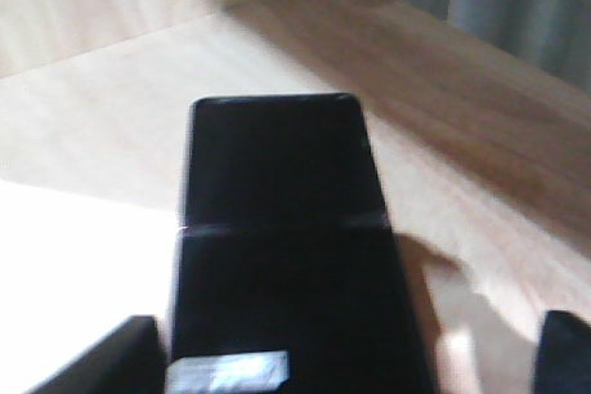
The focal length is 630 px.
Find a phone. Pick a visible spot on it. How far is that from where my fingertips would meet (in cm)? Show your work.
Where the fingertips would meet: pixel (350, 357), depth ≈ 12.0 cm
Phone: pixel (283, 260), depth ≈ 22.7 cm
Forward = object depth − fingertip depth = 22.7 − 12.0 = 10.7 cm
Right of the fingertips ≈ -2.4 cm
Down from the fingertips ≈ -0.8 cm
Distance = √(forward² + right² + down²) = √(10.7² + (-2.4)² + (-0.8)²) = 11.0 cm
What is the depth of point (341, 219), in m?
0.244
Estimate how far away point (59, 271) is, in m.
0.228
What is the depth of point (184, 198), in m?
0.250
